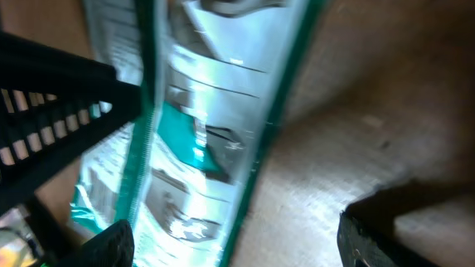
am i left of the pale green packet at pixel (178, 189)
A: Yes
B: No
=> B
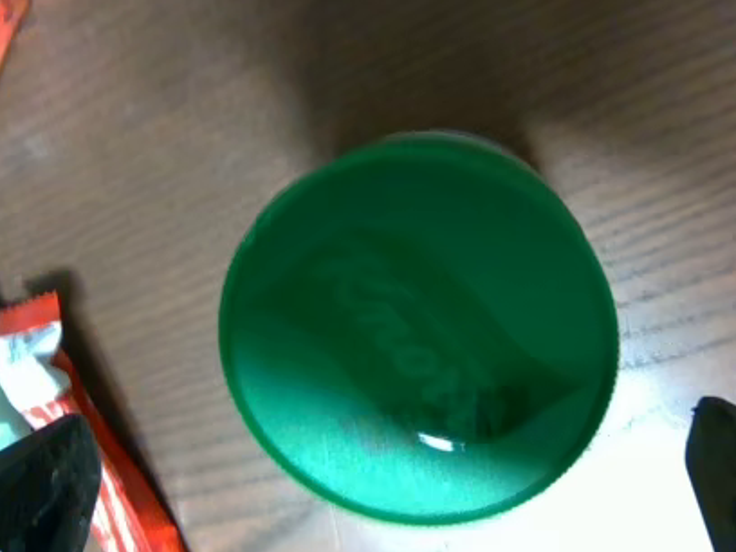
am i left of the red packet at pixel (136, 531)
A: Yes
B: No
=> B
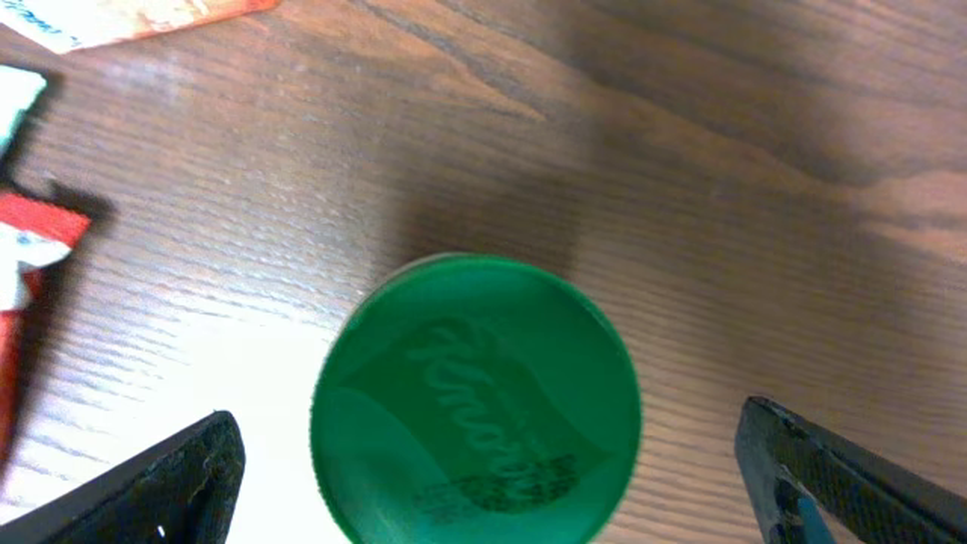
am i left of the red packet at pixel (41, 228)
A: No
B: Yes
=> A
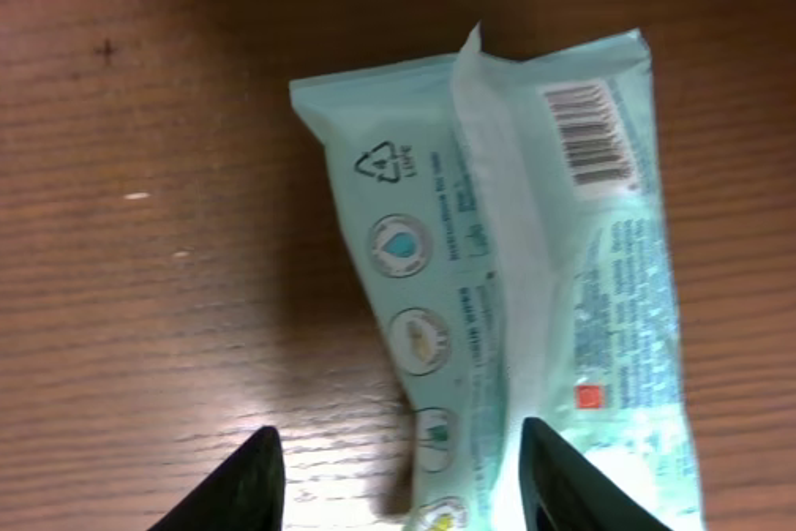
am i left of the pale green packet at pixel (556, 119)
A: No
B: Yes
=> B
